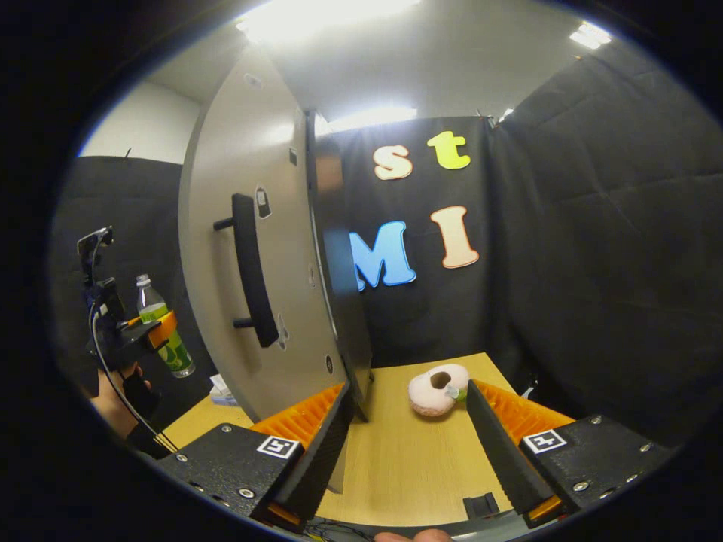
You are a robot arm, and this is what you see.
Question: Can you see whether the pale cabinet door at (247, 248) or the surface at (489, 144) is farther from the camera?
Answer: surface at (489, 144)

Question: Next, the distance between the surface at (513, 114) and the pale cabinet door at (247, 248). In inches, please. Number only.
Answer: 45.9

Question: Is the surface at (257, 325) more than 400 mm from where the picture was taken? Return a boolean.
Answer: false

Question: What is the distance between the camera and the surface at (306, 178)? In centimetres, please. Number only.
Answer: 47.8

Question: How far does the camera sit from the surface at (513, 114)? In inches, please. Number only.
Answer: 26.4

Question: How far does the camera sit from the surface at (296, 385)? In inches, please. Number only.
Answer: 10.6

